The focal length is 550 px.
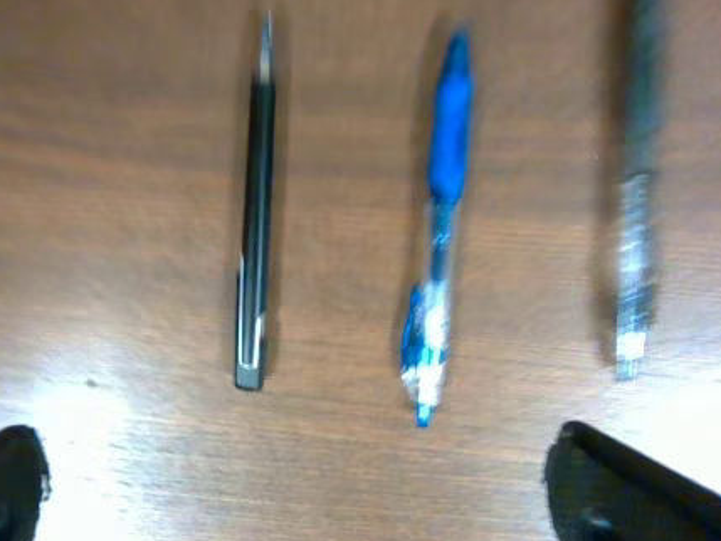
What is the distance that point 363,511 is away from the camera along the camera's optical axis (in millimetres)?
232

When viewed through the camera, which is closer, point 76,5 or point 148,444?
point 76,5

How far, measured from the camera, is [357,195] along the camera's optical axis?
20.1 cm

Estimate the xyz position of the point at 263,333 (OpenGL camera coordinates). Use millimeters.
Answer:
(-38, -25, -211)

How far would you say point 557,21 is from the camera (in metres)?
0.187

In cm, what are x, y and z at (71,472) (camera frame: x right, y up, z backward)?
(-12.8, -9.0, -23.0)

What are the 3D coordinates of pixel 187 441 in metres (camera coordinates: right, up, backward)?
(-0.073, -0.072, -0.225)

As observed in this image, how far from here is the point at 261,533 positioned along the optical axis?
23.6 cm

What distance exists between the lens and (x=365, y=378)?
218mm

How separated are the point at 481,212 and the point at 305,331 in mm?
80

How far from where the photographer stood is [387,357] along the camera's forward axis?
0.216 metres

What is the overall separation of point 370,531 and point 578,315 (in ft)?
0.406

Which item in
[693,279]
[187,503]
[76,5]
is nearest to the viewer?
[76,5]

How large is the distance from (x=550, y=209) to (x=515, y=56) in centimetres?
5.5

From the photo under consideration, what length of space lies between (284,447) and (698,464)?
0.162m

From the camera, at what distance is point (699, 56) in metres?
0.190

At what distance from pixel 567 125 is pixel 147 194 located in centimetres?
15.4

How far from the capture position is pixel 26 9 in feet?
0.607

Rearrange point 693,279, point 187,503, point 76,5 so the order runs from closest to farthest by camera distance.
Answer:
1. point 76,5
2. point 693,279
3. point 187,503

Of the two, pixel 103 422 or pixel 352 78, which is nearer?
pixel 352 78

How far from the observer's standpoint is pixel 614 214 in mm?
203

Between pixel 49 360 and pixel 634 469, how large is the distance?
0.218 meters

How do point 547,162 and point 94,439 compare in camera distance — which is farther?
point 94,439
